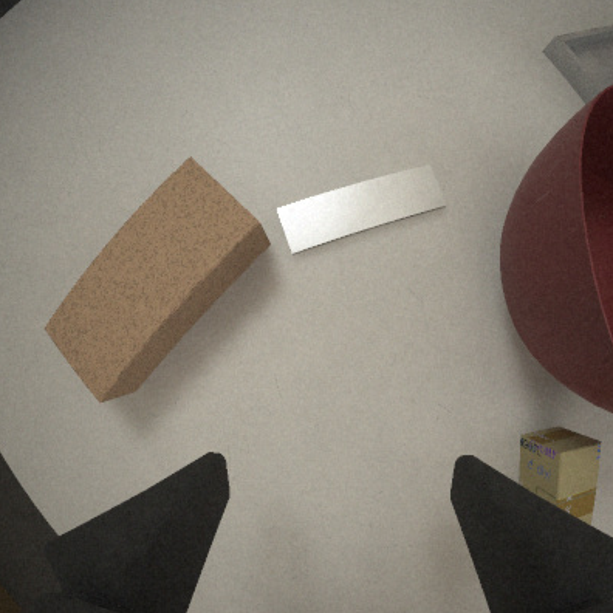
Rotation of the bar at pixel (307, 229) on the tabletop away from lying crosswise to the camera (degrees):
20 deg
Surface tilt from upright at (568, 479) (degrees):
89 deg
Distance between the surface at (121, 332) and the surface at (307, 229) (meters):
0.098 m
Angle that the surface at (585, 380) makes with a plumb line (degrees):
4 deg
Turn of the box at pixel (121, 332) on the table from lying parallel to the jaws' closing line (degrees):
46 deg
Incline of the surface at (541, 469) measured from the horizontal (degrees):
90 deg
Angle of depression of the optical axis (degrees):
85 deg
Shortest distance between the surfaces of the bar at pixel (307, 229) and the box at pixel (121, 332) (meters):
0.008 m
